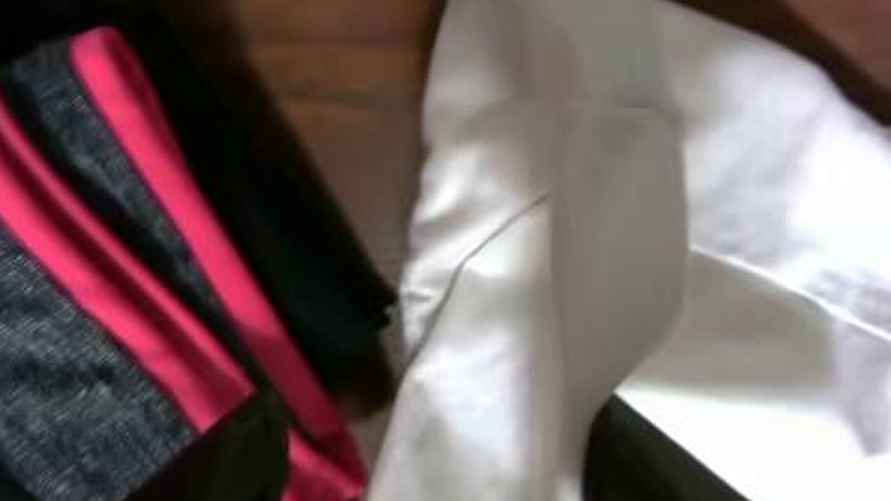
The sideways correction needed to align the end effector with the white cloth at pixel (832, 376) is 4 in to the right.
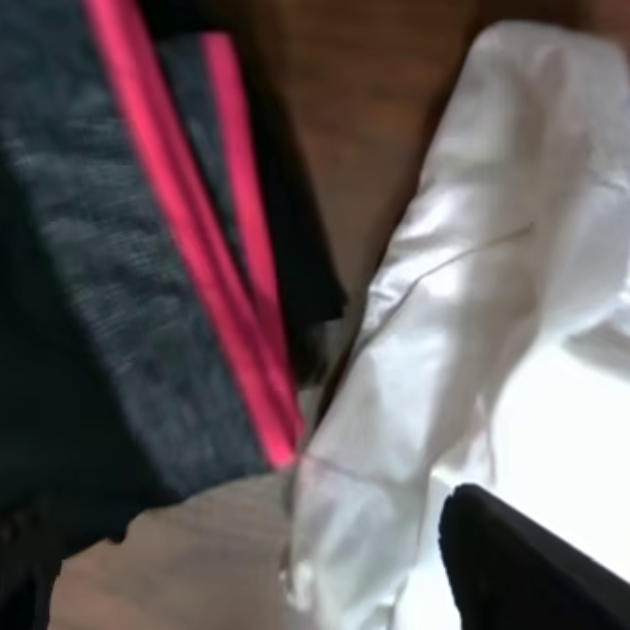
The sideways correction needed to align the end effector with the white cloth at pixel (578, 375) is 4 in to the right.
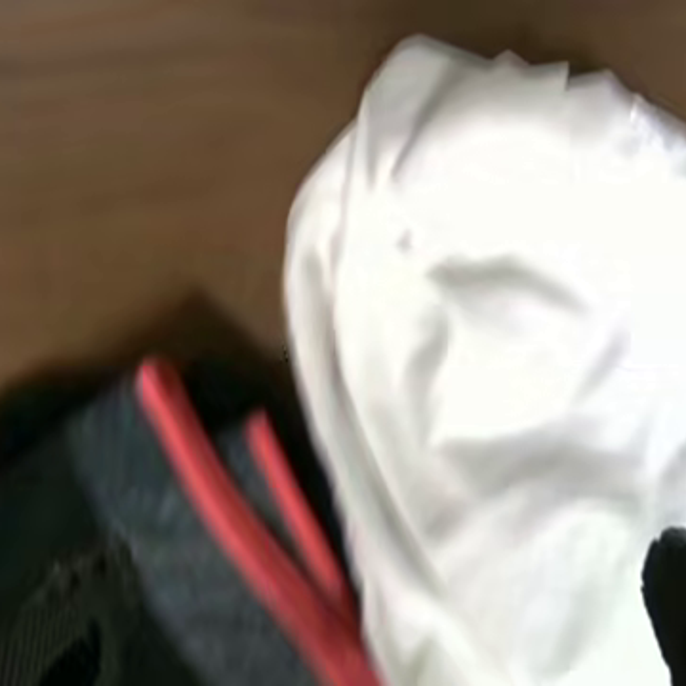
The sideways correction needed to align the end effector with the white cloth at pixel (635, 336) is 4 in to the right.
